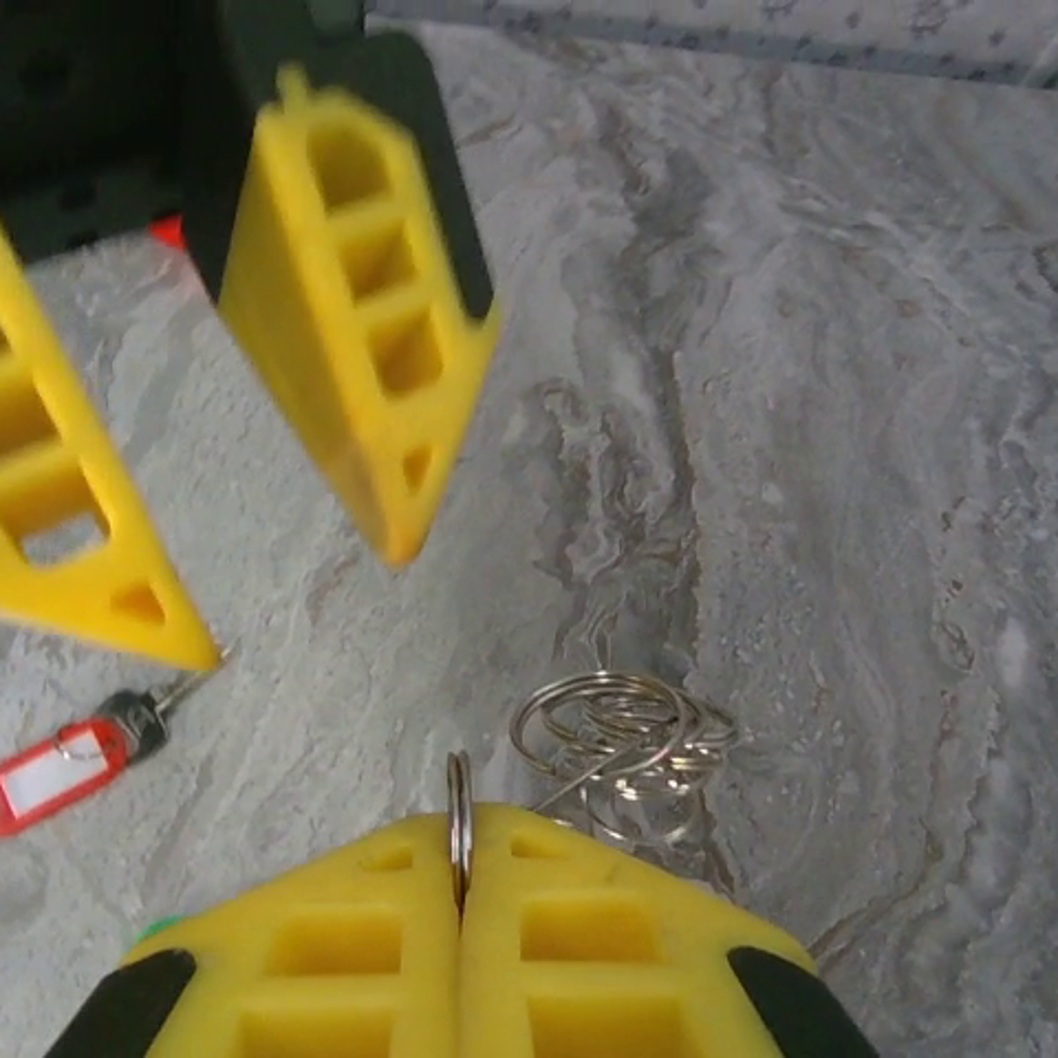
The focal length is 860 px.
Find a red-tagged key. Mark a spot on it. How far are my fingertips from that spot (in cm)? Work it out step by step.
Where the fingertips would meet: pixel (460, 855), depth ~ 9.3 cm
Red-tagged key: pixel (51, 772), depth ~ 26.7 cm
Forward = object depth - fingertip depth = 26.7 - 9.3 = 17.4 cm
Right of the fingertips ~ -12.6 cm
Down from the fingertips ~ 4.0 cm
Total distance = sqrt(forward**2 + right**2 + down**2) = sqrt(17.4**2 + (-12.6)**2 + 4.0**2) = 21.9 cm
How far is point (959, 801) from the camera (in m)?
0.31
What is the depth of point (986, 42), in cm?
63.1
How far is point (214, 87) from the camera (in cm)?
11.0
